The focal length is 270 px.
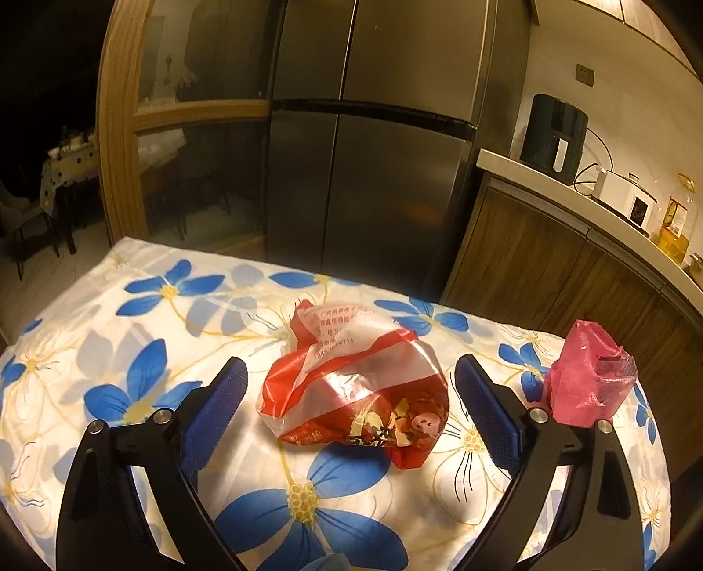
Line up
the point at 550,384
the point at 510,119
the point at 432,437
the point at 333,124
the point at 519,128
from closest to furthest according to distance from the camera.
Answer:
the point at 432,437
the point at 550,384
the point at 333,124
the point at 510,119
the point at 519,128

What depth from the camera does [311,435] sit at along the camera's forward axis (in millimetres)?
113

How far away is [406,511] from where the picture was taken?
0.103 metres

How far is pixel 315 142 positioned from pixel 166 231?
626 mm

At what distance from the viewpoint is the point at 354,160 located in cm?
67.2

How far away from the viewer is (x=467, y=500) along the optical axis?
0.107m

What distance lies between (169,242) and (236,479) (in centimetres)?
101.1

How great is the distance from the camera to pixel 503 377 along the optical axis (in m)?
0.187

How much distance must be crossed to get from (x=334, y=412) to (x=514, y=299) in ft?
2.395

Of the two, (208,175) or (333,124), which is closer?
(333,124)

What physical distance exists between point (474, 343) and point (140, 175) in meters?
0.982

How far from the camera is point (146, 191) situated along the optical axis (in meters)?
0.683

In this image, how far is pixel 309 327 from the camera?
126 millimetres

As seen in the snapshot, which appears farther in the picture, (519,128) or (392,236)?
(519,128)

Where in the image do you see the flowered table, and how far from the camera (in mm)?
(132, 308), 183 mm

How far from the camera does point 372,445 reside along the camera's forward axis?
0.339ft

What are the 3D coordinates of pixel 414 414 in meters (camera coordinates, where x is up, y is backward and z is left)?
(-0.055, -0.105, -0.028)

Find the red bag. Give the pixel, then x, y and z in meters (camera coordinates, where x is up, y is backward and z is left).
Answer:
[356,391], at (-0.045, -0.111, -0.003)

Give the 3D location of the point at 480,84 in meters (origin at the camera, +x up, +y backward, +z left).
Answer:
(0.435, -0.411, -0.282)
